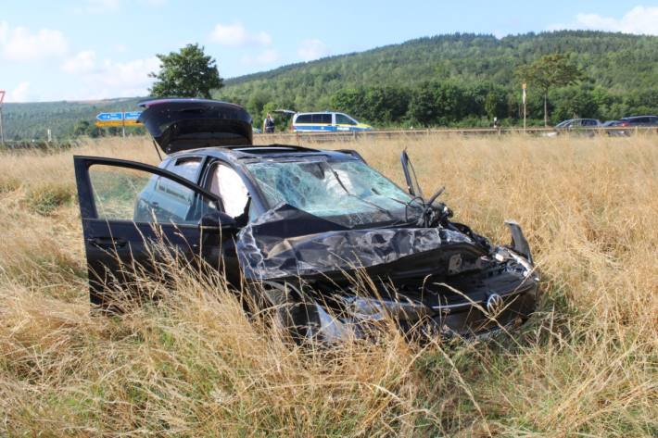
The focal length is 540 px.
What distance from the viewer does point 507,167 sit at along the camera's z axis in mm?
9555

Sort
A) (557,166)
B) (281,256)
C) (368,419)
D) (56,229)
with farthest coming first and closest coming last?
(557,166) → (56,229) → (281,256) → (368,419)

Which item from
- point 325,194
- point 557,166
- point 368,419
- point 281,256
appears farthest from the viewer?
point 557,166

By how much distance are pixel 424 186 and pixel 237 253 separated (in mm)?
6068

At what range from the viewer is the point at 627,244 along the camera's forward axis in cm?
548

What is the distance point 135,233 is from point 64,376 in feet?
3.34

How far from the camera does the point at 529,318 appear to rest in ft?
11.9

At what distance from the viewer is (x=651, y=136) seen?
41.8ft

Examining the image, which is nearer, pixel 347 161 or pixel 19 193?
pixel 347 161

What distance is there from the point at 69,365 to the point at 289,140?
17158 millimetres

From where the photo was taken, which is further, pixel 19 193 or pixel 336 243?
pixel 19 193

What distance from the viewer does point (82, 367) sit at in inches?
123

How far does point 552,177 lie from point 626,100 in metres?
66.8

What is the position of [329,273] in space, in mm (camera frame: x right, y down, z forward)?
(3, 311, 3057)

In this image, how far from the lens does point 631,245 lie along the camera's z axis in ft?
17.4

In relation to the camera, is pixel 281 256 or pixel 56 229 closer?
pixel 281 256

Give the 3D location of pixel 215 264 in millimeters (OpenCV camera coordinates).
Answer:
(-762, 305, 3604)

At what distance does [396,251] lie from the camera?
3184 mm

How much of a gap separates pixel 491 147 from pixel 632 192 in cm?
518

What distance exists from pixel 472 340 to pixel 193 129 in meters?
4.12

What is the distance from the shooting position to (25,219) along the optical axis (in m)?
6.93

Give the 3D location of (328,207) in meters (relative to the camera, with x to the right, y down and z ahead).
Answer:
(0.00, -0.08, 4.01)

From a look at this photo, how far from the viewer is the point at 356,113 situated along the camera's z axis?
74.3 metres
